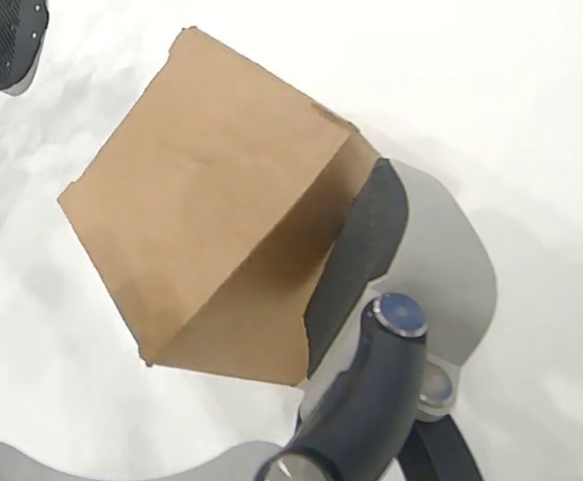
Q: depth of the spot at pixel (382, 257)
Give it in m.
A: Close to 0.095 meters.
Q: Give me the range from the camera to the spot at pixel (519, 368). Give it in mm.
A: I'd say 174 millimeters.
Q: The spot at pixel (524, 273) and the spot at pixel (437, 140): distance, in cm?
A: That's roughly 5.4 centimeters.
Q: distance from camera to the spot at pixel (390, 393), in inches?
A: 3.3 inches.
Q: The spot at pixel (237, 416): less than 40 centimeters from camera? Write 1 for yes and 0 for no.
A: 1
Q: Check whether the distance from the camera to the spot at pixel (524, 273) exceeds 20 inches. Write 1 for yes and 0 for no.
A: 0
